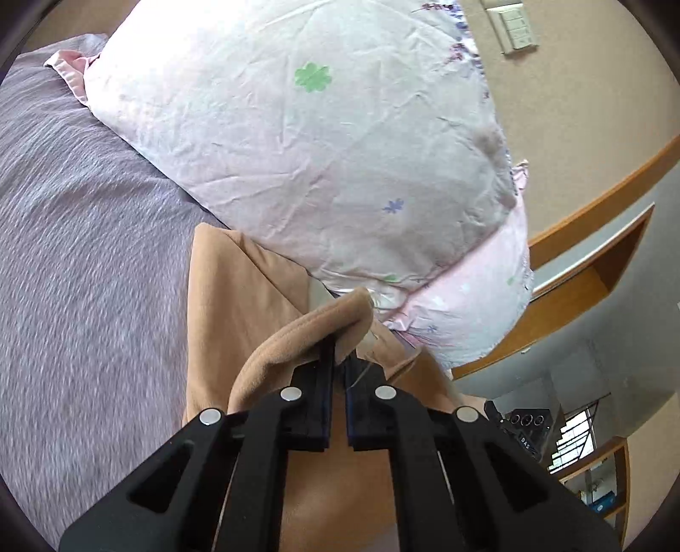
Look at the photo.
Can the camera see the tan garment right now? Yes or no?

Yes.

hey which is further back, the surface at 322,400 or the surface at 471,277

surface at 471,277

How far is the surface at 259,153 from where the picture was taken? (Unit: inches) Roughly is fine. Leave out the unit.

7

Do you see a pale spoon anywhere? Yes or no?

No.

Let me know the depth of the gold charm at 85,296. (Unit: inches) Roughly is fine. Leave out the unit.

Gold charm not visible.

